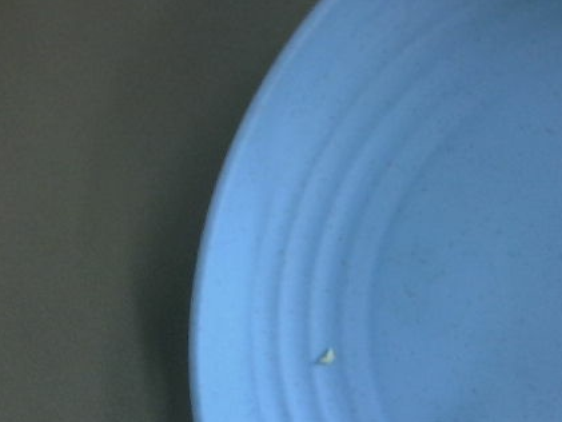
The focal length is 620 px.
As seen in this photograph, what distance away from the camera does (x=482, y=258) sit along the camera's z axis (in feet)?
0.540

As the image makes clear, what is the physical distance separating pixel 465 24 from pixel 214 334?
9.6cm

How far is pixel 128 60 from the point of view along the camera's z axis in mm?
154

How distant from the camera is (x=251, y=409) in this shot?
0.149 metres

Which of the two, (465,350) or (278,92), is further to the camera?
(465,350)

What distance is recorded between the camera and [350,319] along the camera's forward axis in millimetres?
161

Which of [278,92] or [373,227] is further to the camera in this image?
[373,227]

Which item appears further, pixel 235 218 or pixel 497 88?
pixel 497 88

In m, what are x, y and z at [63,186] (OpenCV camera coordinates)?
(-0.055, -0.006, 0.153)

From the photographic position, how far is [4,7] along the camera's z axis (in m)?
0.149

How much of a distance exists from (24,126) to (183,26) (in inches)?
1.86

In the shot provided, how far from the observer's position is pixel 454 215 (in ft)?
0.535

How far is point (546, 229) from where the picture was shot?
6.54 inches

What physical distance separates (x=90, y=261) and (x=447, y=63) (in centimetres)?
10.2

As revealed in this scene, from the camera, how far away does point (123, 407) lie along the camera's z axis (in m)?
0.158

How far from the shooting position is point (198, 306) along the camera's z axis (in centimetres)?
13.9

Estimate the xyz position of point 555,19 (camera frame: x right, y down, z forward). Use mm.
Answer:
(68, -48, 162)

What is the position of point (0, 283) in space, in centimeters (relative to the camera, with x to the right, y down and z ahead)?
(-7.1, 1.9, 15.3)

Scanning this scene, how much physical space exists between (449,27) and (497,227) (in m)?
0.052

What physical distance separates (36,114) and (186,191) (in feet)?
0.138

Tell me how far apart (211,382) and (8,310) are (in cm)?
5.7
